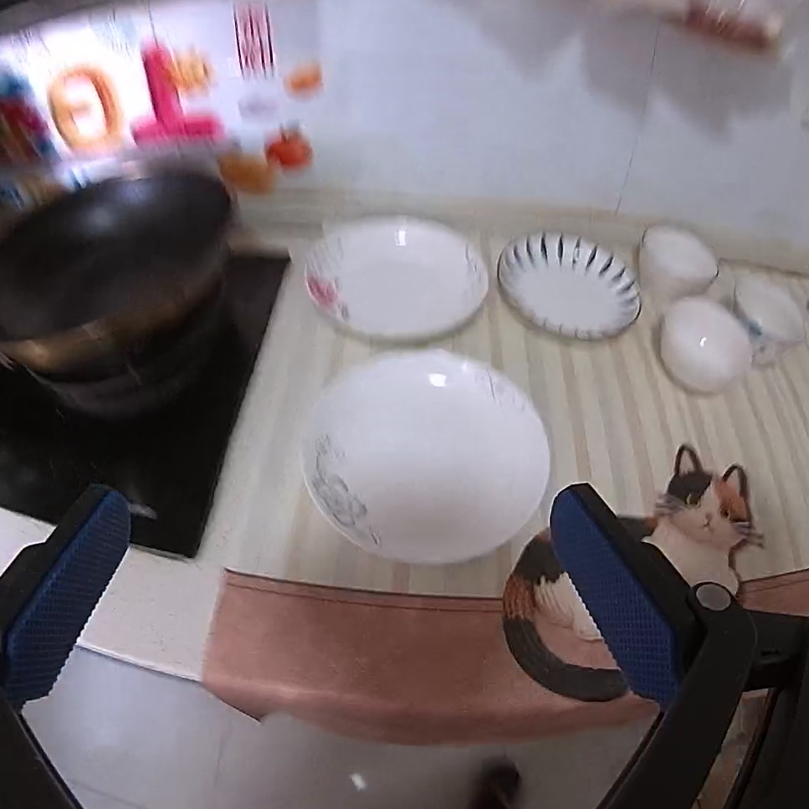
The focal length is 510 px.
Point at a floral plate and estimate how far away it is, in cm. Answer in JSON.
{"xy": [396, 277], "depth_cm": 59.6}
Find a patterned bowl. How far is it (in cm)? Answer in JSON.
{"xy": [771, 314], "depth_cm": 47.3}
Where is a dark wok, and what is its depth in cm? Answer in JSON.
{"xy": [100, 271], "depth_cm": 52.2}
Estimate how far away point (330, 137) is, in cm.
58.8
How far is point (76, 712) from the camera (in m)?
0.813
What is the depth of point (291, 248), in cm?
64.6
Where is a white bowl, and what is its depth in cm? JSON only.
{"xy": [678, 260], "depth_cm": 54.3}
